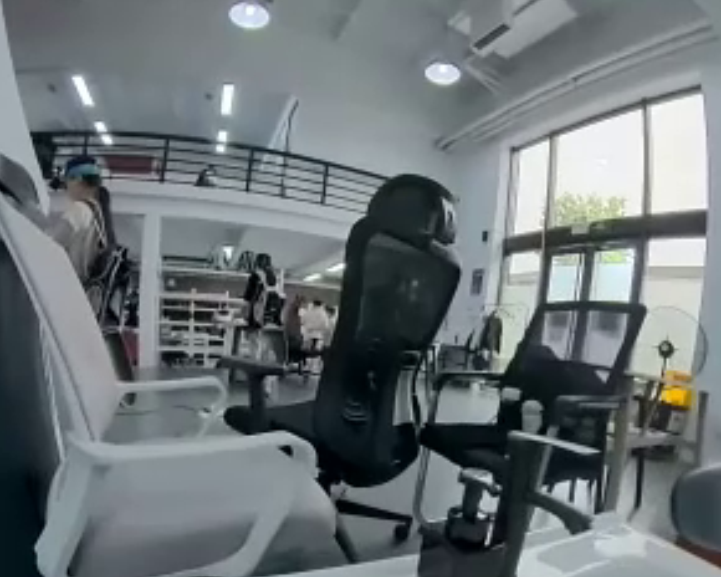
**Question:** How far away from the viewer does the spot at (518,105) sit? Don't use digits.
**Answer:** five hundred seventeen centimetres

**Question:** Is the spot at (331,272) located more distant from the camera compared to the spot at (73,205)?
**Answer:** yes

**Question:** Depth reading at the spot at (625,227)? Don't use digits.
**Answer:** four hundred twenty-six centimetres

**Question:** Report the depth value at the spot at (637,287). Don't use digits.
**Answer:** four hundred centimetres

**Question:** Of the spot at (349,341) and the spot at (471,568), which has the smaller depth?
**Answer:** the spot at (471,568)

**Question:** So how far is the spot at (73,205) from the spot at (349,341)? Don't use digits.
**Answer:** one hundred sixty-eight centimetres

